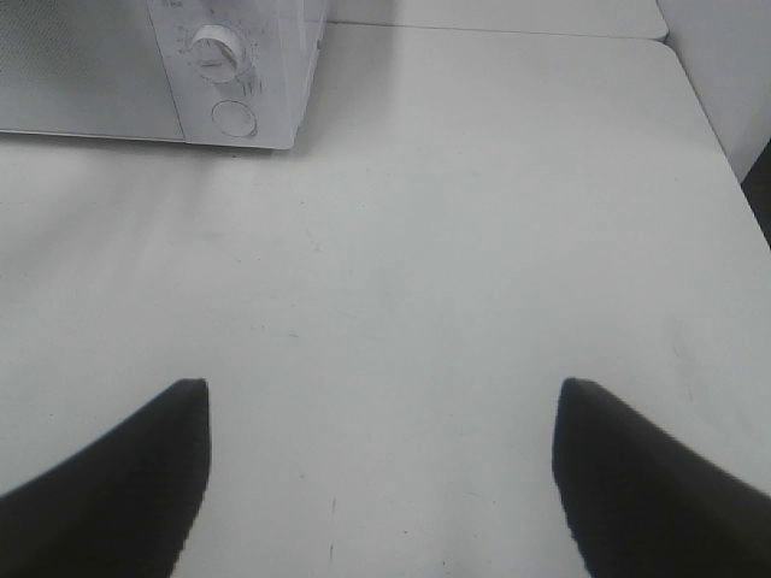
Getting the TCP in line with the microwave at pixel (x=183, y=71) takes 147mm left and 46mm up.
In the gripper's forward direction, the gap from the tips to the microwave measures 389mm.
